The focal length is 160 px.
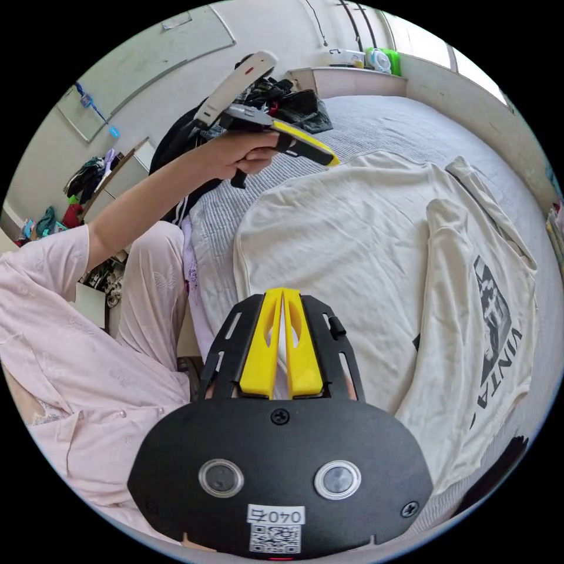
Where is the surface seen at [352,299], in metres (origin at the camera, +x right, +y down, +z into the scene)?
(0.080, 0.014, 0.176)

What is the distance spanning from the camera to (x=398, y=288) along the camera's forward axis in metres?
0.167

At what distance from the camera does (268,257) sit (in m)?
0.217

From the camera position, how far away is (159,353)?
0.964ft

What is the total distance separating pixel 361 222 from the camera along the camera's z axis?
207 millimetres

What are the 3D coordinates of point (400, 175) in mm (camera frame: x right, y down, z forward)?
(238, -223, 232)

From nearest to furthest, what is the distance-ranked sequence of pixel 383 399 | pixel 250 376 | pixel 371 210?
pixel 250 376 → pixel 383 399 → pixel 371 210

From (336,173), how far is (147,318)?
455 mm

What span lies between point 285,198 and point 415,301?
0.238m

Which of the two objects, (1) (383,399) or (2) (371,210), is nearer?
(1) (383,399)

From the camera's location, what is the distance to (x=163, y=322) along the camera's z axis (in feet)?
0.963

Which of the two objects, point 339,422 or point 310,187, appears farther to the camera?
point 310,187

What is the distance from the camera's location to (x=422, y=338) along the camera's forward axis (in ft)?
0.461

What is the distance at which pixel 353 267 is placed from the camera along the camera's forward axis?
7.35 inches

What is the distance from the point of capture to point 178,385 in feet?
0.978

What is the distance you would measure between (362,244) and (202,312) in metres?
0.250

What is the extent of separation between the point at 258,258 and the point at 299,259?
0.185 ft

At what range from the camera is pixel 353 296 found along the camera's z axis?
6.95 inches

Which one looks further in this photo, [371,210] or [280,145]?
[371,210]

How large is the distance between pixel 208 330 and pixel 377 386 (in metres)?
0.232

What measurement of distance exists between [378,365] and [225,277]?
232 millimetres

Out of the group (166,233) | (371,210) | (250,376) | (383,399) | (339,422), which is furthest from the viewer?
(166,233)

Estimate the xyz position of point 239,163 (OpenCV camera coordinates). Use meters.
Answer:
(-0.053, -0.154, 0.168)
